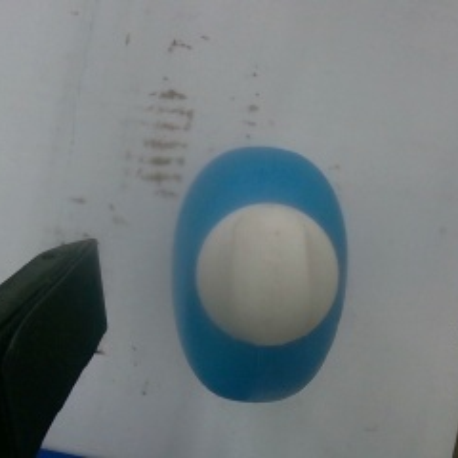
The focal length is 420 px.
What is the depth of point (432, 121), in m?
0.283
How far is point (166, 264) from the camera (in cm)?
28.1
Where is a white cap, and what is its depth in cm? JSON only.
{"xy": [268, 273], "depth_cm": 8.6}
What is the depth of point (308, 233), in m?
0.087
